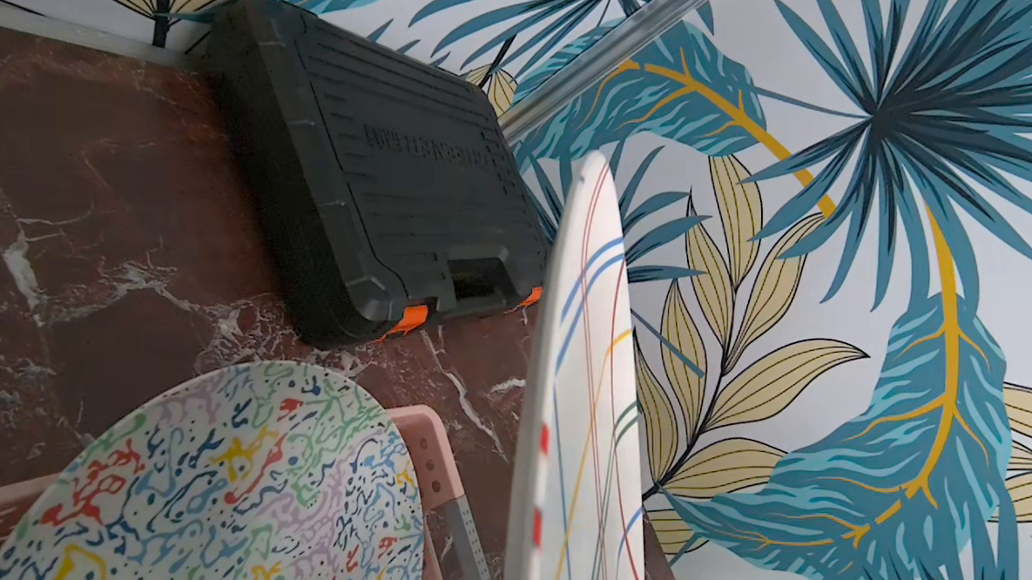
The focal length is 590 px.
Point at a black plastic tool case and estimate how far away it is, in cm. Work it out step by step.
Location: (378, 162)
Edges: (330, 23), (433, 320)
Size in pixels = √((433 - 330)² + (320 - 23)²) = 314 px
True size ≈ 27.2 cm
Distance from the camera = focal length × true size / size in pixels = 590 × 27.2 / 314 = 51.1 cm
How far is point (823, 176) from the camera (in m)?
0.732
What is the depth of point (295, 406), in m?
0.325
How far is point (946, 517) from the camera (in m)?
0.696
